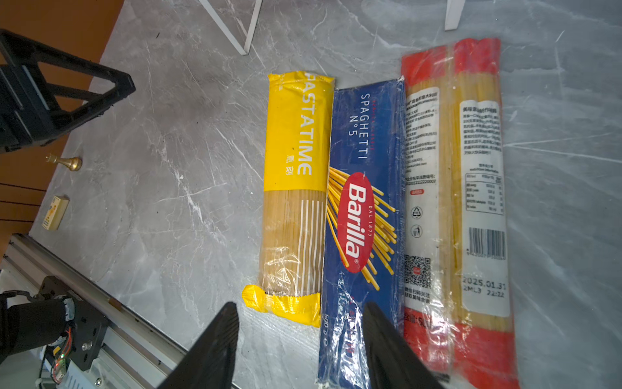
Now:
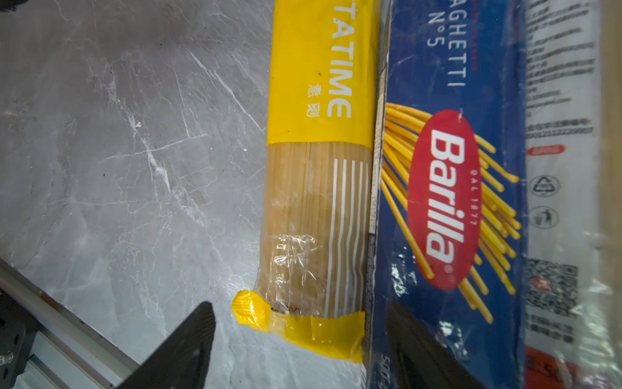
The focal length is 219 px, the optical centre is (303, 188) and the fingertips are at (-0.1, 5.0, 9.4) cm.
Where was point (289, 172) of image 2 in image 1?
[276, 208]
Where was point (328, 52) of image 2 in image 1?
[298, 135]
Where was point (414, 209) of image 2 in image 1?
[340, 229]
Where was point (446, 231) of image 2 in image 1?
[355, 240]
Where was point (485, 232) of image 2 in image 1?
[376, 240]
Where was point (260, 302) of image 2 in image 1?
[259, 291]
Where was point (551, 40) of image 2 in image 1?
[419, 128]
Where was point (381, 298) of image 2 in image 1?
[325, 281]
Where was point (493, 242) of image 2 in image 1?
[381, 245]
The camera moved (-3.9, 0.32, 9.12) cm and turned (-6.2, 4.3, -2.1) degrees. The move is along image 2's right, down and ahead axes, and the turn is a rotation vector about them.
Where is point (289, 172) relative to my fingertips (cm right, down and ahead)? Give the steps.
Match in image 1: (276, 208)
Lens distortion: small
With the camera's turn undone = (276, 208) rotated by (6.2, -4.3, 2.1) degrees = (259, 183)
Disparity in x = 259 - 289 = -30 px
Pixels from centre = 259 - 303 = -44 px
Depth = (focal length × move right - pixels from centre × move ahead) / disparity = (219 × (-3.9) - (-44) × 9.12) / (-30) = (-854.1 - (-401.28)) / (-30) = -452.82 / (-30) = 15.1 cm
Right of the camera = (x - centre x) × depth / focal length = (289 - 303) × 15.1 / 219 = -1.0 cm
Down from the camera = (y - centre y) × depth / focal length = (172 - 188) × 15.1 / 219 = -1.1 cm
Offset = (right, down, depth) - fingertips = (-1.0, -1.1, 15.1) - (-0.1, 5.0, 9.4) = (-0.9, -6.1, 5.7) cm
Would the fingertips close on that exact spot? no
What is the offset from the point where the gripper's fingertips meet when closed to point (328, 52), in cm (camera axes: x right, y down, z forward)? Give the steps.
Match in image 1: (298, 135)
Lens distortion: small
With the camera's turn undone = (298, 135) rotated by (6.2, -4.3, 2.1) degrees = (284, 108)
Disparity in y = 108 - 52 = 56 px
Pixels from centre = 108 - 188 = -80 px
Depth = (focal length × move down - pixels from centre × move ahead) / disparity = (219 × 0.32 - (-80) × 9.12) / 56 = (70.08 - (-729.6)) / 56 = 799.68 / 56 = 14.3 cm
Right of the camera ≈ 1.6 cm
Down from the camera ≈ -8.3 cm
Offset = (right, down, depth) - fingertips = (1.6, -8.3, 14.3) - (-0.1, 5.0, 9.4) = (1.7, -13.3, 4.9) cm
Would the fingertips close on that exact spot? no
